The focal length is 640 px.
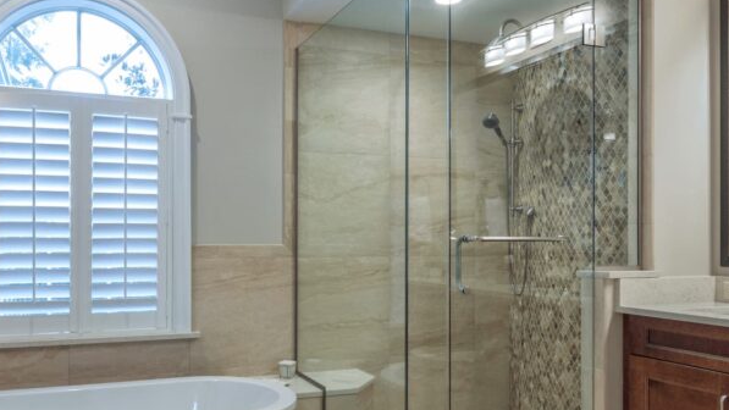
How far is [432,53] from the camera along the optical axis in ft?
8.60

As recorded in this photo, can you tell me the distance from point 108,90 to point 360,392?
1.95 m

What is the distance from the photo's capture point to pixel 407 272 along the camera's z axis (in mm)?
2571

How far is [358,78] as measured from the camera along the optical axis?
3.00 meters

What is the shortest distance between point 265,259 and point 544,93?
1593 millimetres

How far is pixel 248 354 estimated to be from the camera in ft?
10.8

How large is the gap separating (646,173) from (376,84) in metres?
1.23

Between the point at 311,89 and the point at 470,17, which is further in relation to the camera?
the point at 311,89

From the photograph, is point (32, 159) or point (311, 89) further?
point (311, 89)

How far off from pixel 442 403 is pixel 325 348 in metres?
0.75

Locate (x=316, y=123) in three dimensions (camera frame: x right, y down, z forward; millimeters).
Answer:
(-257, -419, 3337)

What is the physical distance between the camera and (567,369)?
9.54 feet

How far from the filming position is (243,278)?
10.9 ft

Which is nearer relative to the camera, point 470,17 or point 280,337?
point 470,17

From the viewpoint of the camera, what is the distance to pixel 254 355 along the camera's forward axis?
10.9ft

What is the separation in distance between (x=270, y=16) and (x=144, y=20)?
0.68 m

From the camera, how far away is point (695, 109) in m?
2.99

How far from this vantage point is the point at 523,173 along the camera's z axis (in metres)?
2.88

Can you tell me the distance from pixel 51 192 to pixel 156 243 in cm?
55

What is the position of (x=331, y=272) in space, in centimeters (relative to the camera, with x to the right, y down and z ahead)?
(-17, 34, 316)

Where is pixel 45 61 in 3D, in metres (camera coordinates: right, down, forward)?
(-1.59, -0.71, 3.08)
